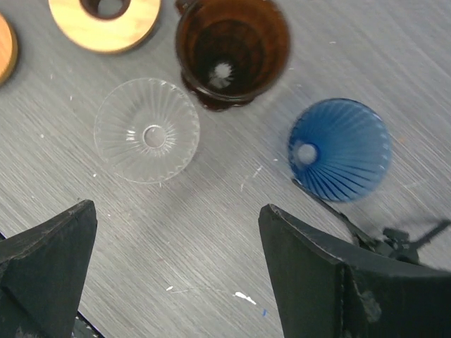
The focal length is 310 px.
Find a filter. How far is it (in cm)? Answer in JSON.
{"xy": [339, 141], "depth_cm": 32.0}
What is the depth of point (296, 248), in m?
0.10
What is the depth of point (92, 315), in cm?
35.9
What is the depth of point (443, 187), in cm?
35.3
